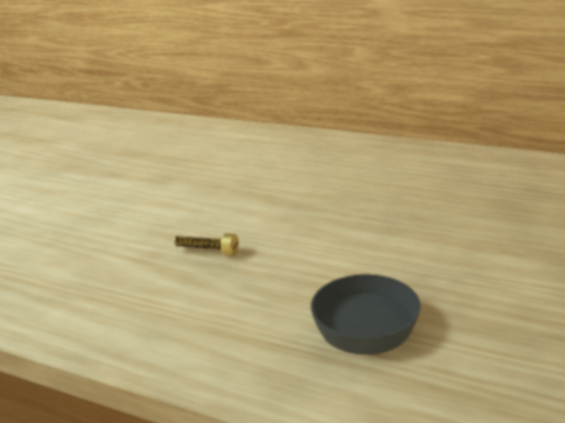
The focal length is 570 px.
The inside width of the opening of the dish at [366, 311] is 84 mm.
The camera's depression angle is 26°.
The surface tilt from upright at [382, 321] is 90°.
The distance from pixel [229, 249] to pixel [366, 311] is 160 mm.
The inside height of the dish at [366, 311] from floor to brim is 17 mm.
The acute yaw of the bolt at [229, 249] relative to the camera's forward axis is 72°.
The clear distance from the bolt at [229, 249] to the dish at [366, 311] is 122 mm.
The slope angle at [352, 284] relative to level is 75°.
